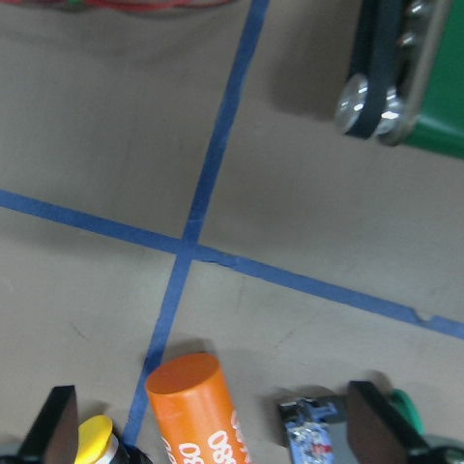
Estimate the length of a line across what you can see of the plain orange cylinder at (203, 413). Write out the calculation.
True span ≈ 4.4 cm
Endpoints: (159, 427), (233, 404)
Span in pixels = √((233 − 159)² + (427 − 404)²) = 77 px
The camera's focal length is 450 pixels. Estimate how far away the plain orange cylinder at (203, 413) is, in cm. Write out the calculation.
Depth = focal length × true span ÷ span in pixels = 450 × 4.4 ÷ 77 = 25.7 cm
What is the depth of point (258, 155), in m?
0.253
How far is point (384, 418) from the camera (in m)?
0.120
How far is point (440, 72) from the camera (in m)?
0.186
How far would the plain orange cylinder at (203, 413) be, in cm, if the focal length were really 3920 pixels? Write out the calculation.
Depth = focal length × true span ÷ span in pixels = 3920 × 4.4 ÷ 77 = 224.0 cm
